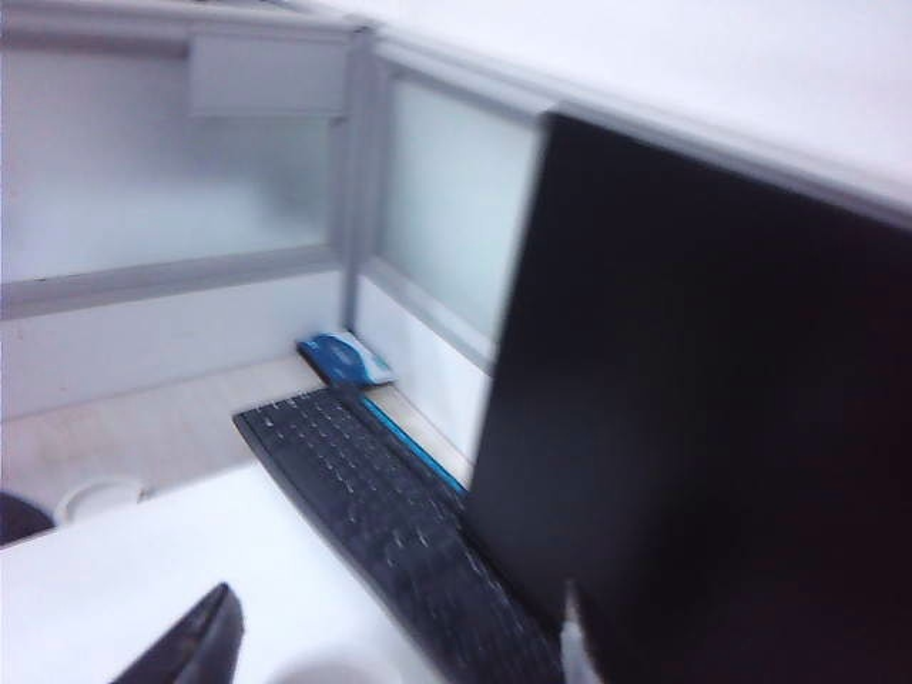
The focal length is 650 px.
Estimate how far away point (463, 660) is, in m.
0.496
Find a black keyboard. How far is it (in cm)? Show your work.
Position in the image: (386, 520)
Opposite edges: (363, 580), (450, 506)
Size in the image = √((450 - 363)² + (580 - 506)²) = 114 px
Physical size ≈ 11.1 cm
Depth = focal length · physical size / size in the image = 650 · 11.1 / 114 = 63.3 cm
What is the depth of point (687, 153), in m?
0.301
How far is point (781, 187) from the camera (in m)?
0.272
